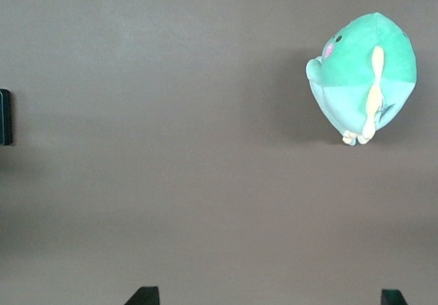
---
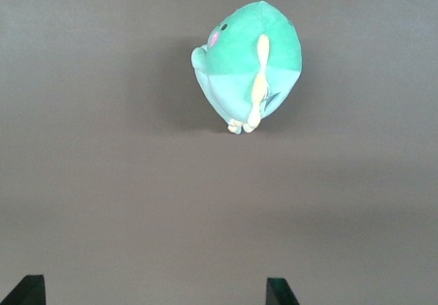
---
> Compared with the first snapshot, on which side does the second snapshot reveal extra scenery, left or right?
Right.
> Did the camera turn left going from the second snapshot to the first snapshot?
Yes.
